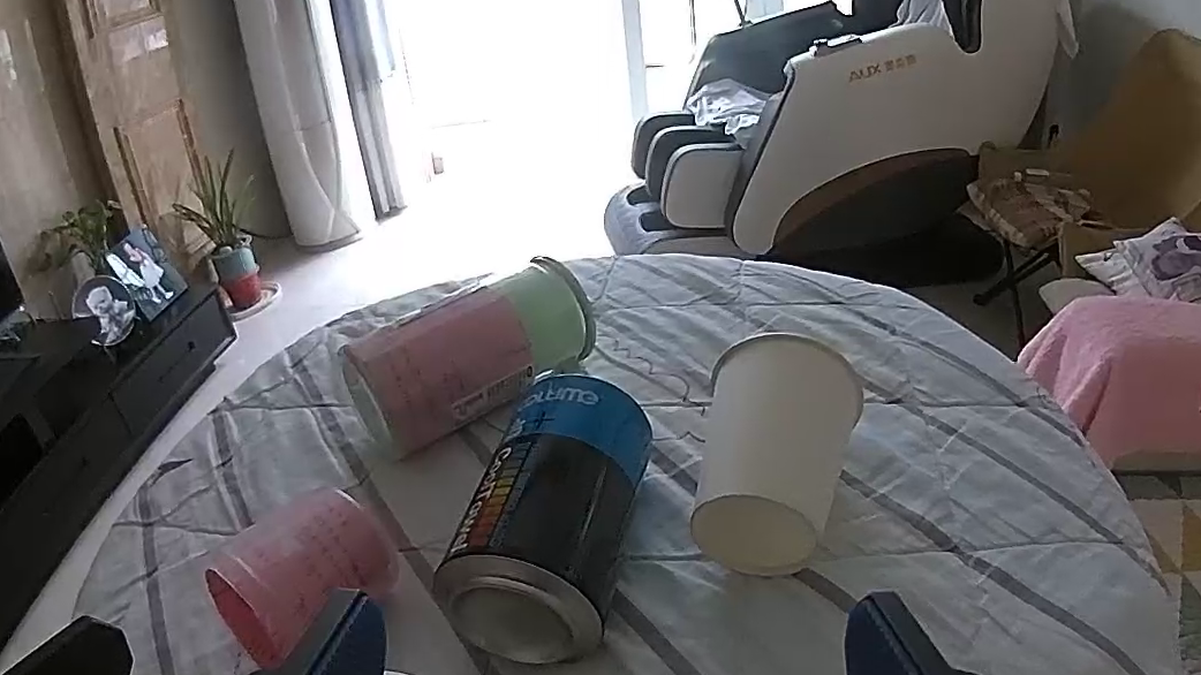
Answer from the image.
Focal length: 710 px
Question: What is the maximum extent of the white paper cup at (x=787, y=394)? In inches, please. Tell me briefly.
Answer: Roughly 4.2 in.

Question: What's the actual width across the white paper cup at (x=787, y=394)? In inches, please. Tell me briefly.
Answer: About 2.2 in, judging by the image.

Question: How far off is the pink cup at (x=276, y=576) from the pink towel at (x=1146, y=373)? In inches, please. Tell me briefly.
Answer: About 33.8 in.

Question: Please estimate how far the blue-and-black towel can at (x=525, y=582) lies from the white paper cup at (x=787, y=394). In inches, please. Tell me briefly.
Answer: They're about 5.3 in apart.

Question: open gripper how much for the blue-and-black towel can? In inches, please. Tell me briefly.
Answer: Somewhere near 2.3 in.

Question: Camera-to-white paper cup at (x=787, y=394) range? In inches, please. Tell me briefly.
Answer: The depth is 11.5 in.

